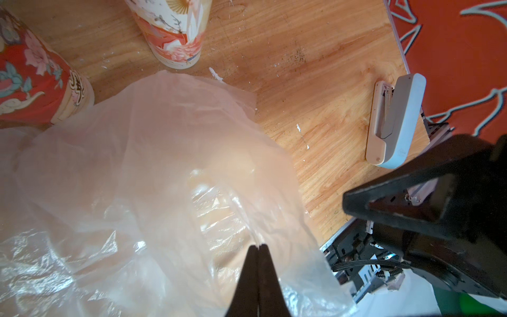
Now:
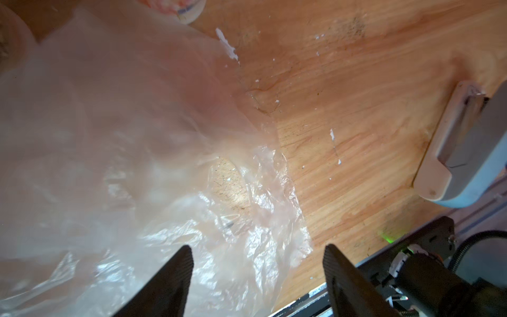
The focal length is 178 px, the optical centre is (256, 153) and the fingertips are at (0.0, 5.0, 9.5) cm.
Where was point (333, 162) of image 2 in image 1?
[303, 147]
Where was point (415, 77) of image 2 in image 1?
[346, 82]
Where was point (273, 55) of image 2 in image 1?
[248, 79]
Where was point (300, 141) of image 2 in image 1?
[277, 135]
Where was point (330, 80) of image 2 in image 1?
[289, 91]
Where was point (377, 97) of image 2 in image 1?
[323, 99]
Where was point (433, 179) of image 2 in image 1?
[376, 149]
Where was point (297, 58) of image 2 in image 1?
[265, 79]
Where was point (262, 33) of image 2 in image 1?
[239, 67]
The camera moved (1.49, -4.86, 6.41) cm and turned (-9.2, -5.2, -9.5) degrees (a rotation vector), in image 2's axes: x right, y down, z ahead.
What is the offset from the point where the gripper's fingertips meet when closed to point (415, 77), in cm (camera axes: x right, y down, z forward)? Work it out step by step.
Match in image 1: (346, 82)
Lens distortion: small, but non-square pixels can throw off triangulation
Estimated depth ≈ 21.8 cm
Right of the camera ≈ 19.5 cm
Down from the camera ≈ -8.8 cm
From the fingertips = (right, down, depth) - fingertips = (19.5, -8.8, 21.8) - (0.0, 5.0, 9.5) = (19.5, -13.8, 12.3) cm
If I closed now, would that point be between the fingertips? no
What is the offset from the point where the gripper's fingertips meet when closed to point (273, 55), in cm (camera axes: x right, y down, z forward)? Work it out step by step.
Match in image 1: (248, 79)
Lens distortion: small, but non-square pixels can throw off triangulation
Estimated depth ≈ 17.1 cm
Right of the camera ≈ 1.6 cm
Down from the camera ≈ -8.8 cm
From the fingertips = (right, down, depth) - fingertips = (1.6, -8.8, 17.1) - (0.0, 5.0, 9.5) = (1.6, -13.8, 7.6) cm
If I closed now, would that point be between the fingertips? no
